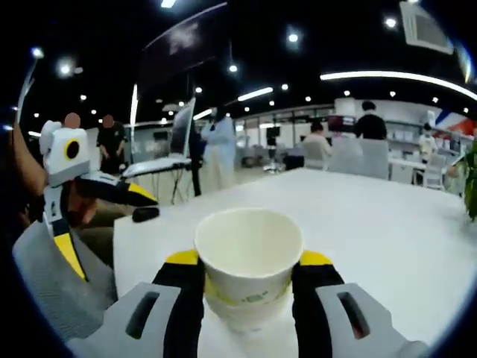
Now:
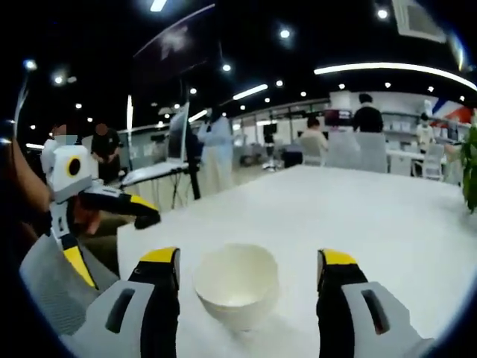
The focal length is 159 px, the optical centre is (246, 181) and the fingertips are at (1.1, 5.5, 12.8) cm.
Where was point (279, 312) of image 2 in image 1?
[282, 311]
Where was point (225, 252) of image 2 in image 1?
[230, 247]
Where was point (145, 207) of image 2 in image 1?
[144, 197]
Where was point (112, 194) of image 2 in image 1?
[109, 181]
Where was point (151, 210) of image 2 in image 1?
[150, 201]
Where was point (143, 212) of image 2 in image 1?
[141, 202]
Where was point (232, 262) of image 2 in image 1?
[238, 259]
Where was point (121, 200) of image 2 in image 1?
[119, 188]
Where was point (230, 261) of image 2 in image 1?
[236, 257]
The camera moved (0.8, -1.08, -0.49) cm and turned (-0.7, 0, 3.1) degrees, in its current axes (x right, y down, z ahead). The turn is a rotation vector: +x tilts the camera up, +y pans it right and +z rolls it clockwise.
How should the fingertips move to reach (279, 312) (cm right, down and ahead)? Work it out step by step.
Match in image 1: (282, 311)
Lens distortion: noticeable, but triangulation still works here
Without the rotation = (282, 311) rotated by (0.7, 0, -3.1) degrees = (289, 306)
Disparity in x = 289 − 279 = 10 px
Pixels from centre = 289 − 246 = 43 px
Depth = (focal length × move right − pixels from centre × move ahead) / disparity = (159 × 0.8 − 43 × (-0.49)) / 10 = (127.2 − (-21.07)) / 10 = 148.27 / 10 = 14.8 cm
Right of the camera ≈ 4.3 cm
Down from the camera ≈ 16.8 cm
Offset = (right, down, depth) − fingertips = (4.3, 16.8, 14.8) − (1.1, 5.5, 12.8) = (3.2, 11.3, 2.0) cm
Between the fingers? no
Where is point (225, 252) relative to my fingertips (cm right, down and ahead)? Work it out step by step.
Match in image 1: (230, 247)
Lens distortion: small
Without the rotation = (230, 247) rotated by (0.7, 0, -3.1) degrees = (234, 245)
Disparity in x = 234 − 225 = 9 px, too small to triangulate
Depth by eye ≈ 14.9 cm
Right of the camera ≈ -2.1 cm
Down from the camera ≈ 7.3 cm
Offset = (right, down, depth) − fingertips = (-2.1, 7.3, 14.9) − (1.1, 5.5, 12.8) = (-3.2, 1.8, 2.1) cm
Between the fingers? no
